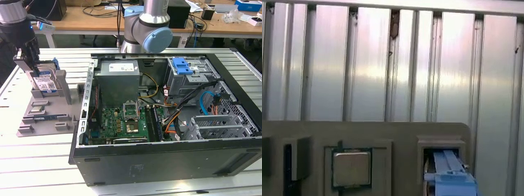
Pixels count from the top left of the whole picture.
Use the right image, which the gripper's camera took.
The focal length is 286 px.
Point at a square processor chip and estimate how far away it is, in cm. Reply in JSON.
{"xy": [351, 169], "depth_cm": 25.2}
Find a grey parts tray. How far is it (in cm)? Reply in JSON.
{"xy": [275, 136], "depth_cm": 26.1}
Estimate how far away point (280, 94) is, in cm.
27.0
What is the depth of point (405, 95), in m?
0.271
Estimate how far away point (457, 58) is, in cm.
27.1
